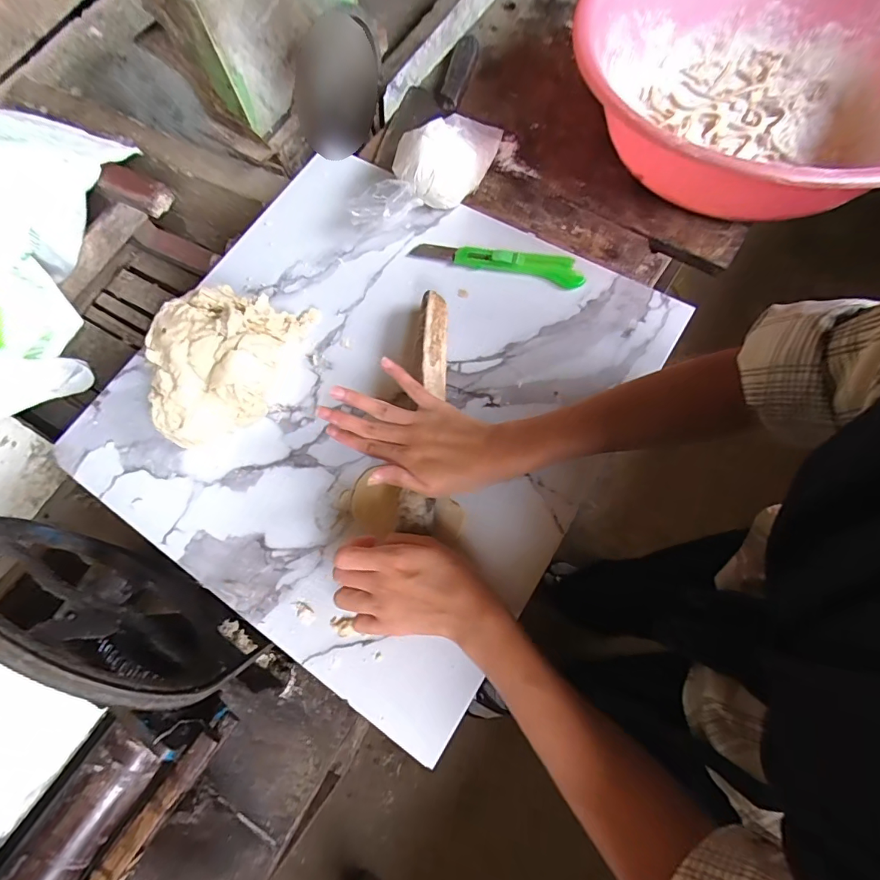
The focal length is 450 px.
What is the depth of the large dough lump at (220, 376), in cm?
45.2
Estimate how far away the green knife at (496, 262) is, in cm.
49.5
